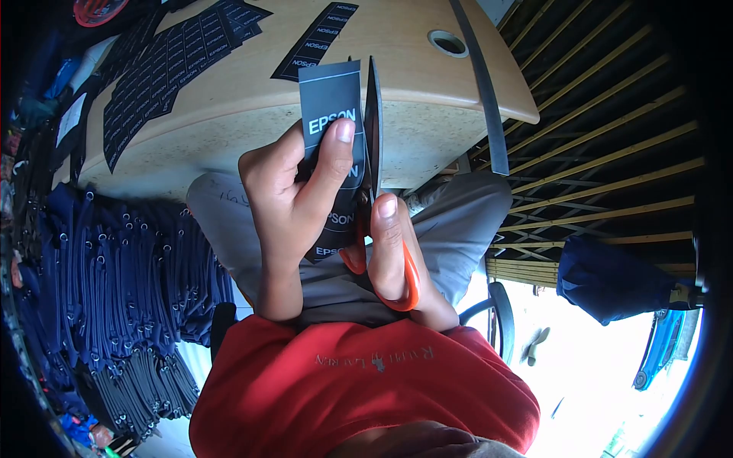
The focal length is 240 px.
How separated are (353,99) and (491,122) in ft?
0.740

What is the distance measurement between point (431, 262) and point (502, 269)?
26.57 inches

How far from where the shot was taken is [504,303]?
404 millimetres

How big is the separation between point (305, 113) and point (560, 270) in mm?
714

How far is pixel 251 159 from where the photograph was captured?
0.428 ft

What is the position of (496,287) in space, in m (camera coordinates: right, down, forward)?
(0.308, 0.122, 0.425)

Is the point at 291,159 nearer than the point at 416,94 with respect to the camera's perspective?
Yes

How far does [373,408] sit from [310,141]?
0.796ft

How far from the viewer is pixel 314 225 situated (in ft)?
0.509

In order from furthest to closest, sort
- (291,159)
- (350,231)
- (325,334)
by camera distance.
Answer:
(325,334) > (350,231) > (291,159)

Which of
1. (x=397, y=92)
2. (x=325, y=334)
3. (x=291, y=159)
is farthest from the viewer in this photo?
(x=325, y=334)

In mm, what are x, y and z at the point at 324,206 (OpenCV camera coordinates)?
(-18, -16, 146)

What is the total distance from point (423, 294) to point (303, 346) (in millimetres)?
163

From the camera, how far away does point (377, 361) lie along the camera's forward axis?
0.279m

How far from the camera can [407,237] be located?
0.590 ft

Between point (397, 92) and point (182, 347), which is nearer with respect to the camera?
point (397, 92)

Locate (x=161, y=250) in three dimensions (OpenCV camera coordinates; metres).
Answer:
(-0.623, 0.062, 0.571)

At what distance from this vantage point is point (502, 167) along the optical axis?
0.240 metres

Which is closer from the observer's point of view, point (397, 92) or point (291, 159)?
point (291, 159)

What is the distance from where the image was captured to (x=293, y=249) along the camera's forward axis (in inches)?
6.86

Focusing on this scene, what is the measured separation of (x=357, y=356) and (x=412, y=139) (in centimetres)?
39.8

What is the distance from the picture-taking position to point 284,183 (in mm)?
131

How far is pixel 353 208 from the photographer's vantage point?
0.174 meters
